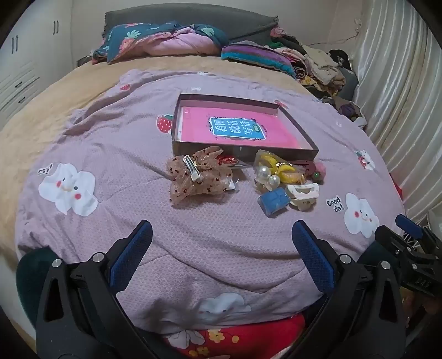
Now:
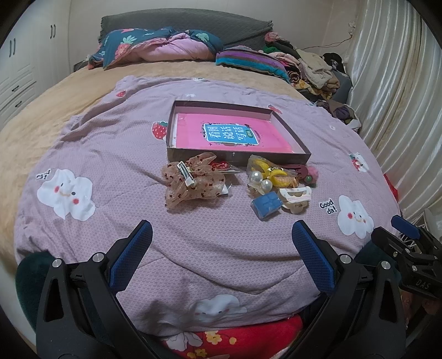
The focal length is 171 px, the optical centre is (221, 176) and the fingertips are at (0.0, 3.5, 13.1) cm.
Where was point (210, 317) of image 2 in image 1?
[214, 316]
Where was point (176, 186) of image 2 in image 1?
[181, 181]
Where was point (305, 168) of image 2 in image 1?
[313, 164]
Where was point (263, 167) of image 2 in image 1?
[271, 162]
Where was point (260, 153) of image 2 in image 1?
[267, 147]
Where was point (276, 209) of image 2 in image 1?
[283, 205]
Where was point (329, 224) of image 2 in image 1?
[336, 222]
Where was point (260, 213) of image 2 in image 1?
[268, 210]
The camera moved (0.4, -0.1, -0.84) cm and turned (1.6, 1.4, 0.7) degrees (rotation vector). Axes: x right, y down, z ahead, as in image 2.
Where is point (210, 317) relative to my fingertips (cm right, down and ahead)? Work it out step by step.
In image 1: (214, 316)
Lens distortion: too large to triangulate
Estimated depth ≈ 18.8 cm
Right of the camera ≈ -1.6 cm
Down from the camera ≈ 21.1 cm
From the fingertips = (right, down, depth) - fingertips = (-1.6, 21.1, 18.8) - (0.0, 3.5, 13.1) = (-1.6, 17.6, 5.7) cm
Between the fingers? no
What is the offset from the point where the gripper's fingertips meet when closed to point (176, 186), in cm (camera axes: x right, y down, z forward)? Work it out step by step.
In image 1: (181, 181)
Lens distortion: small
With the camera's turn undone = (181, 181) rotated by (-1.6, -1.4, -0.7) degrees = (177, 186)
Parallax in x = 177 - 176 = 1 px, too small to triangulate
Estimated depth ≈ 23.2 cm
Right of the camera ≈ -6.3 cm
Down from the camera ≈ 1.5 cm
From the fingertips = (right, down, depth) - fingertips = (-6.3, 1.5, 23.2) - (0.0, 3.5, 13.1) = (-6.3, -2.0, 10.1) cm
Between the fingers? no
